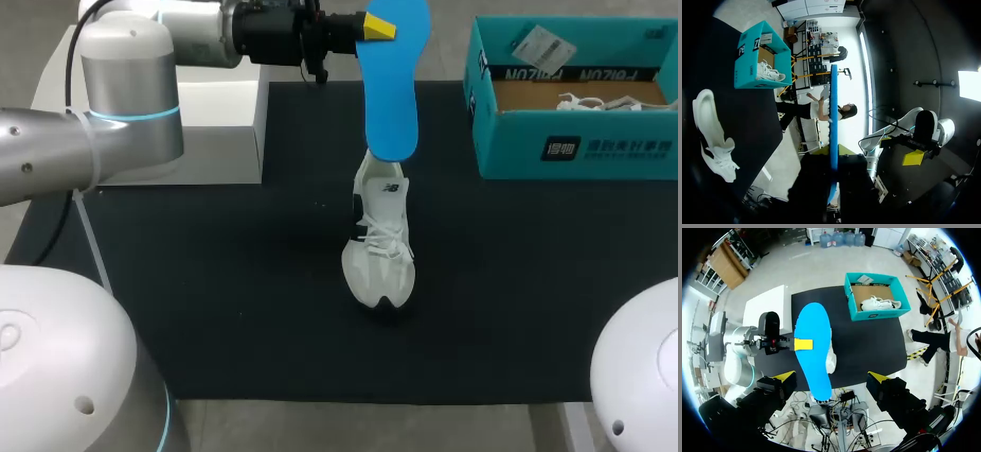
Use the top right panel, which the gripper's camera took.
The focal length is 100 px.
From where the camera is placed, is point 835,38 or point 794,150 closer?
point 794,150

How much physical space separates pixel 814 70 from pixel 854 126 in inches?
90.65

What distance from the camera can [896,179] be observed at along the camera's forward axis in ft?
8.102

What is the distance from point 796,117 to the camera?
10.537 feet

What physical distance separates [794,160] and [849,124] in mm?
2187

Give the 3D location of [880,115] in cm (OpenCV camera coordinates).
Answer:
(157.7, 23.6, 315.8)

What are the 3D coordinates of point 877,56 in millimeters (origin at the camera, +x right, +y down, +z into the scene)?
(1442, -1779, 2762)

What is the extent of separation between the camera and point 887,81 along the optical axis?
2.950 meters

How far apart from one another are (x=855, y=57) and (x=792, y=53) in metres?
2.173

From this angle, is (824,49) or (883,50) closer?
(824,49)

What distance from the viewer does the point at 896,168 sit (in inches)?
103.10

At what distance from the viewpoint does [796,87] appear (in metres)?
3.007

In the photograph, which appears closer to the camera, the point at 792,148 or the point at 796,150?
the point at 792,148

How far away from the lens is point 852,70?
3106 millimetres

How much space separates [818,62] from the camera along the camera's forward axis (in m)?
2.531

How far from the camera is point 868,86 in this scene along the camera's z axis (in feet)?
9.732

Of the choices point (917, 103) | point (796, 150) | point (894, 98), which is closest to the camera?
point (917, 103)

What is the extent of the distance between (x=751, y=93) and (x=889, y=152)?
4338 mm

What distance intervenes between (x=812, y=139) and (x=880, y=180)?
126.81 inches

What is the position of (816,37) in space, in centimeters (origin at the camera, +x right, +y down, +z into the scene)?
(-61.5, -240.9, 267.6)

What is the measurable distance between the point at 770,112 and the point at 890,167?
4404 millimetres

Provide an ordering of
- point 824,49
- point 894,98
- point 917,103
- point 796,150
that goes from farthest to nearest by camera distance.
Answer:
point 894,98 → point 796,150 → point 824,49 → point 917,103

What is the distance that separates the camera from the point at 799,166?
253.9cm
